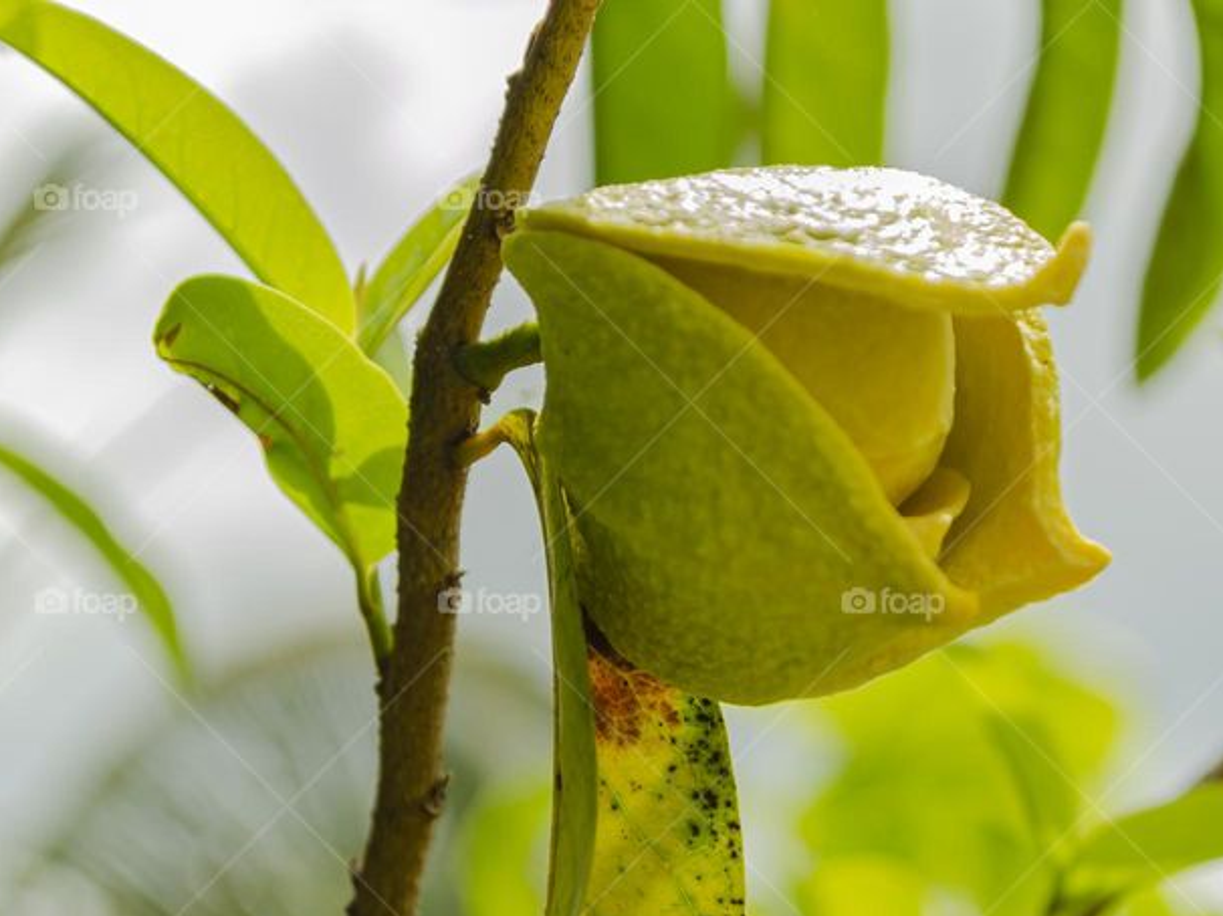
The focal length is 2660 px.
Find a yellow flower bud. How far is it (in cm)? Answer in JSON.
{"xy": [800, 420], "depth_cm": 13.0}
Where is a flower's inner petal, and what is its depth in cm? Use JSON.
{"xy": [850, 362], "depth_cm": 13.4}
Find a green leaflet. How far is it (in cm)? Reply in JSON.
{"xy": [299, 406], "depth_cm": 16.2}
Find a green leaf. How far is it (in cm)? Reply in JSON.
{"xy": [1201, 836], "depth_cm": 21.0}
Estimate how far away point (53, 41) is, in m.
0.167
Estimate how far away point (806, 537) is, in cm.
13.2
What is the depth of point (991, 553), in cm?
14.0
